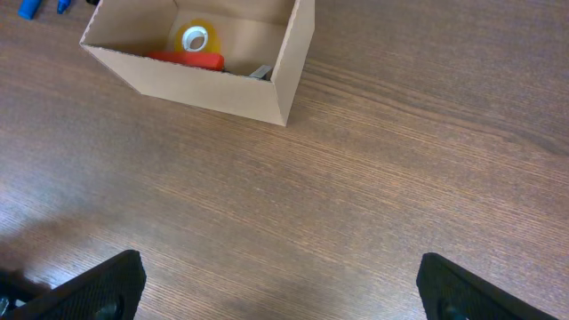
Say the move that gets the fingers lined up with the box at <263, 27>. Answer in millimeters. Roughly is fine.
26 millimetres left; 72 millimetres up
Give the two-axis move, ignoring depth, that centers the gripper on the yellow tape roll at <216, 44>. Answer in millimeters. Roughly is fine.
84 millimetres left; 52 millimetres up
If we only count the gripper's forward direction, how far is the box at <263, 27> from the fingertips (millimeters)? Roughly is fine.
About 330 millimetres
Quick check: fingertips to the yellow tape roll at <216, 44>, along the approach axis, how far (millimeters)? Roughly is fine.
About 316 millimetres
